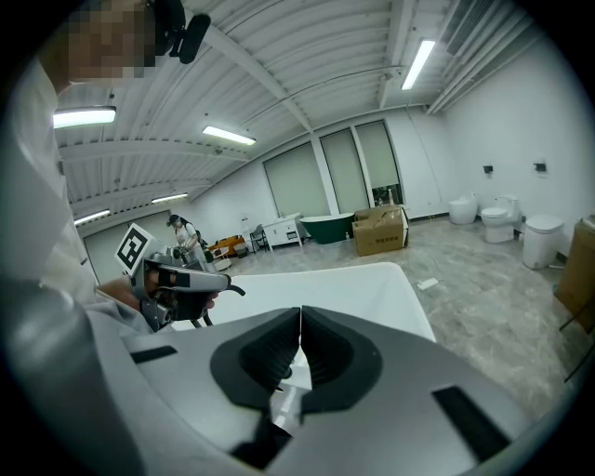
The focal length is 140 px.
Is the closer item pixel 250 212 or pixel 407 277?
pixel 407 277

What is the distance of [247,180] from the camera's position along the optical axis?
4212mm

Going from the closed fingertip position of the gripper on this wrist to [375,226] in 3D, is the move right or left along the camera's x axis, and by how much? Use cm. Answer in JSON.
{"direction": "right", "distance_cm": 115.8}

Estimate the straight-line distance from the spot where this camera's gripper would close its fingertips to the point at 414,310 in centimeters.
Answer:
64.0

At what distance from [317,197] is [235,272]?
2.93 meters

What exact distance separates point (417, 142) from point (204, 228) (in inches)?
309.56

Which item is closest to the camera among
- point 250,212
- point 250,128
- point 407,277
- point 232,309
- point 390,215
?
point 232,309

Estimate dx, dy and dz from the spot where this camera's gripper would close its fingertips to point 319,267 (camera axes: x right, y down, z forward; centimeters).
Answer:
(32.9, 42.8, 222.3)

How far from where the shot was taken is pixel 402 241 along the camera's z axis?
191.7 centimetres

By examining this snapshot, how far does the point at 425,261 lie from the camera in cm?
148.1

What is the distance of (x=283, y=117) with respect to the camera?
2.44m

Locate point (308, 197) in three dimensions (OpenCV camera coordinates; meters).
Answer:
(0.227, -1.180, 3.910)

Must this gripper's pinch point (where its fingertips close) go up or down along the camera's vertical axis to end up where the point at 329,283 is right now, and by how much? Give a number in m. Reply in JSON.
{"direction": "down", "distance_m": 0.272}

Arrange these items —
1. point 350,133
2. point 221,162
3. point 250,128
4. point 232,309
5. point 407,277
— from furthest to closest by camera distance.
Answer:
point 221,162
point 350,133
point 250,128
point 407,277
point 232,309

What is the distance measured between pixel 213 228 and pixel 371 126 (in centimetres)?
645.7

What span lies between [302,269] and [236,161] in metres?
3.91

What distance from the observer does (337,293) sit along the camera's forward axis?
97.8 cm

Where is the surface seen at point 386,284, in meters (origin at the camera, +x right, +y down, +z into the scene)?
(0.560, 0.301, 0.808)

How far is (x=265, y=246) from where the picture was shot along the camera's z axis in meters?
4.46

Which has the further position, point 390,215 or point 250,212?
point 250,212

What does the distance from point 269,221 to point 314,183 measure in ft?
6.10

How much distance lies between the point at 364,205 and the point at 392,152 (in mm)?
1567

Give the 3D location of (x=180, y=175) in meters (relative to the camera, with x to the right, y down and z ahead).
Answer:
(-3.489, -1.861, 3.164)

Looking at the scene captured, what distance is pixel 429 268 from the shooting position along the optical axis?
4.406ft

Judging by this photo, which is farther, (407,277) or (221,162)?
(221,162)

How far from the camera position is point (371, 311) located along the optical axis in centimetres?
86.5

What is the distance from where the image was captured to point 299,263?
2718mm
